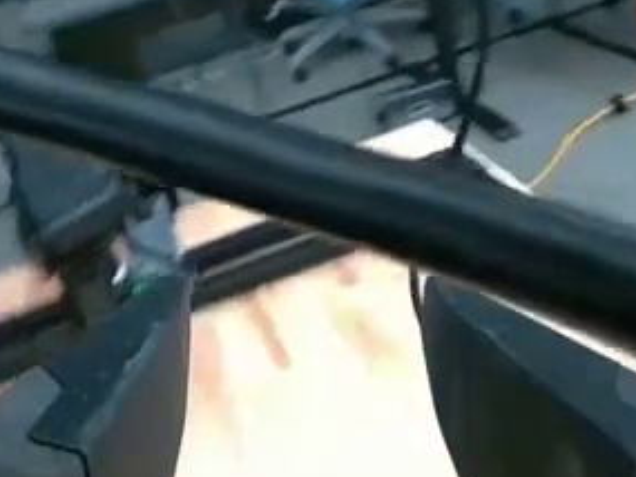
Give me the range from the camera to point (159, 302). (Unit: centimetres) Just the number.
9.2
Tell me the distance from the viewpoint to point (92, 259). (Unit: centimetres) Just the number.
58.4
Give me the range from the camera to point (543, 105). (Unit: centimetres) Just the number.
245.8
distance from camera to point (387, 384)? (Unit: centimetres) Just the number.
53.4
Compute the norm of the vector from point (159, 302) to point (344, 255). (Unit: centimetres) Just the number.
57.7
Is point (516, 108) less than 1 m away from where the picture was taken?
no
